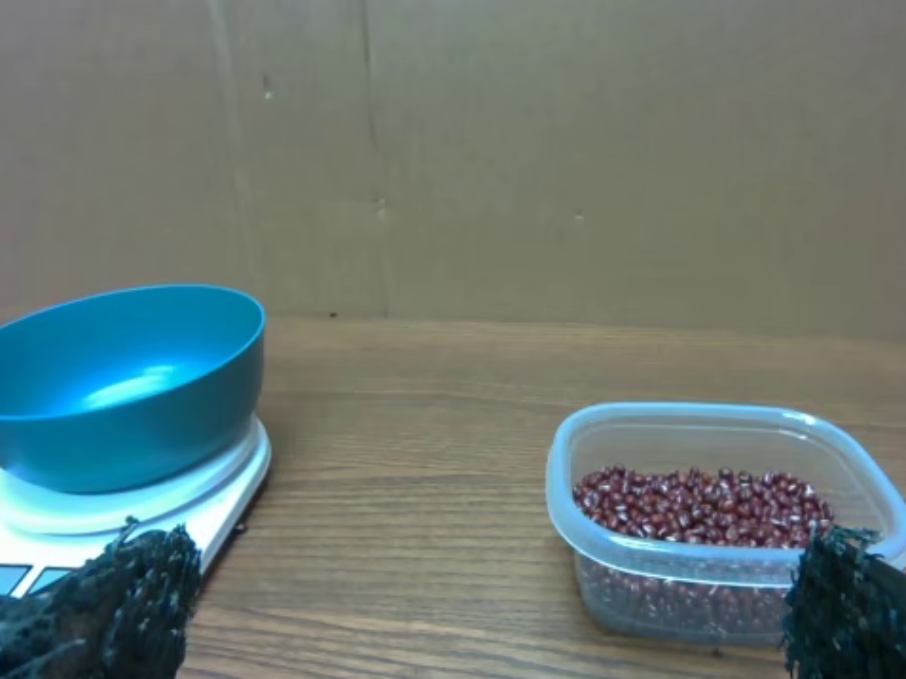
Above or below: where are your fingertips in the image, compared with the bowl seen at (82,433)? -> below
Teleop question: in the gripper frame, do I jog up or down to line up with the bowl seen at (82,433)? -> down
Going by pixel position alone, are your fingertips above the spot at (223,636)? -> yes
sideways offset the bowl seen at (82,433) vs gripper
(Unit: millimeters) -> 202 mm to the left
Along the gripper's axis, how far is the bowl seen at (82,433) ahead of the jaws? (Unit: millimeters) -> 175 mm
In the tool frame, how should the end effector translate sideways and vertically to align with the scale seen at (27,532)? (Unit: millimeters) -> 250 mm to the left, 154 mm down
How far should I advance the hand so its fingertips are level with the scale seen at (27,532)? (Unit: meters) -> 0.18 m
